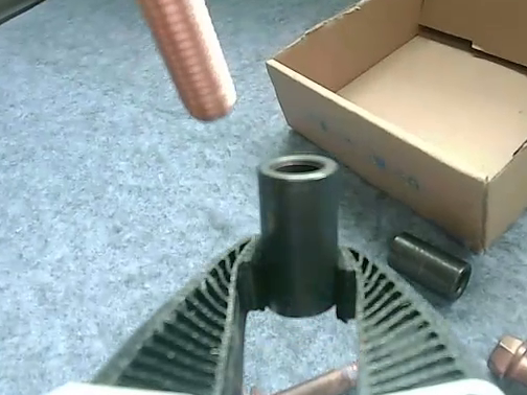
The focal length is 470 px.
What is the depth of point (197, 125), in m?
0.341
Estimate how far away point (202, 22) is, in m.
0.081
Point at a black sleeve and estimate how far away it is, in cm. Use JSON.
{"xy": [297, 224], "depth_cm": 10.8}
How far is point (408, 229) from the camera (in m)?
0.239
